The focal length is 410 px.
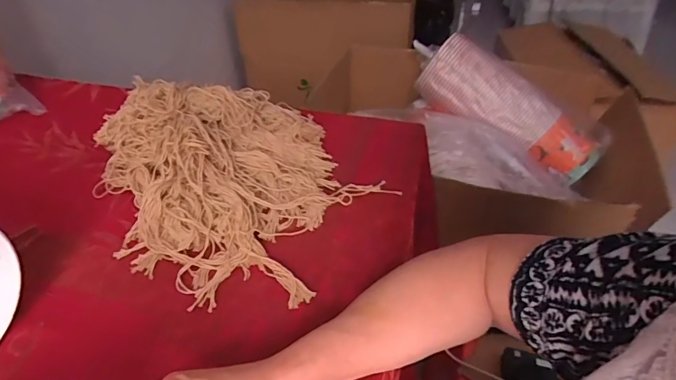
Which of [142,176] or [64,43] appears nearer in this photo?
[142,176]

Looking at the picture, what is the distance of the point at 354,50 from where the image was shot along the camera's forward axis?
1076 millimetres

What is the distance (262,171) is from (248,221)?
8.4cm

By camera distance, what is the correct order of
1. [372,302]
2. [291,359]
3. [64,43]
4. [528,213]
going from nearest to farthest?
[291,359] → [372,302] → [528,213] → [64,43]

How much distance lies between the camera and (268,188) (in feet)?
1.65

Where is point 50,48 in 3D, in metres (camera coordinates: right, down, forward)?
(-1.184, -0.585, 1.692)

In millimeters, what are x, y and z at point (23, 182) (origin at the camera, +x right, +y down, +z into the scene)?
(-416, -9, 543)

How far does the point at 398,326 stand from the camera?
33.0cm

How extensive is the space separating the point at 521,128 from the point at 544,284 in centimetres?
74.8

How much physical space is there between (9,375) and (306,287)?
26.8cm

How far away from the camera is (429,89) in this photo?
102.3cm

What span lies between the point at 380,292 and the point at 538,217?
478mm

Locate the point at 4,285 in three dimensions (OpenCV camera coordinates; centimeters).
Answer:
(-29.6, 8.4, 36.4)

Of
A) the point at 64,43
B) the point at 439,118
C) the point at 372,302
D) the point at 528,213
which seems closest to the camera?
the point at 372,302

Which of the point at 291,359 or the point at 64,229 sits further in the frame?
the point at 64,229

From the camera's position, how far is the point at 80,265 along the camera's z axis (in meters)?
0.45

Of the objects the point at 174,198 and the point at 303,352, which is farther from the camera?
the point at 174,198

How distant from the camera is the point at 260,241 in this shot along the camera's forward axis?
458mm

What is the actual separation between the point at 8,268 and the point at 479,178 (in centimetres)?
77.5

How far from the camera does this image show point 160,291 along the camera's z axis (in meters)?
0.41

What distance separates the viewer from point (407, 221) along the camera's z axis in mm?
487

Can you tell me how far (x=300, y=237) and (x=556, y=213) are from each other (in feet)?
1.60

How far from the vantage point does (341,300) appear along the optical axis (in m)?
0.40
